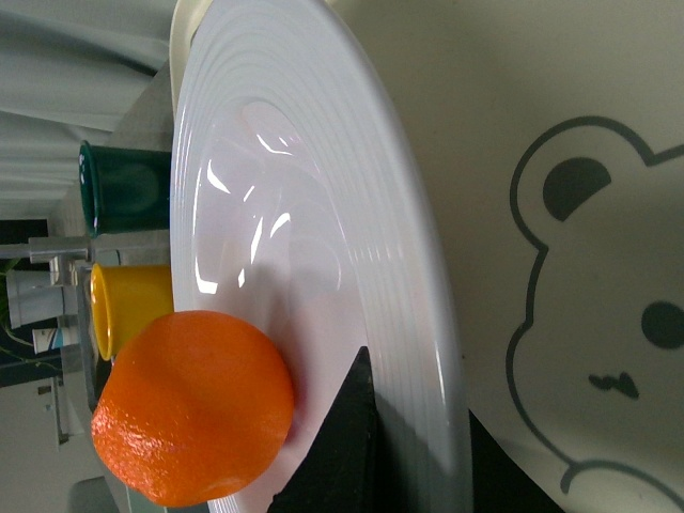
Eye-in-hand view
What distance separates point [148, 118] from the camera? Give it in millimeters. 422 millimeters.
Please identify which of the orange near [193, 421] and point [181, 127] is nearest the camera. The orange near [193, 421].
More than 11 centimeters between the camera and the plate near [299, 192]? Yep.
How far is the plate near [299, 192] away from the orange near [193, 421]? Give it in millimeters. 87 millimeters.
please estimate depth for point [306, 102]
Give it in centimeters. 9.1 centimeters.
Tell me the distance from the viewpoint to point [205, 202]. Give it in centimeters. 21.0 centimeters.
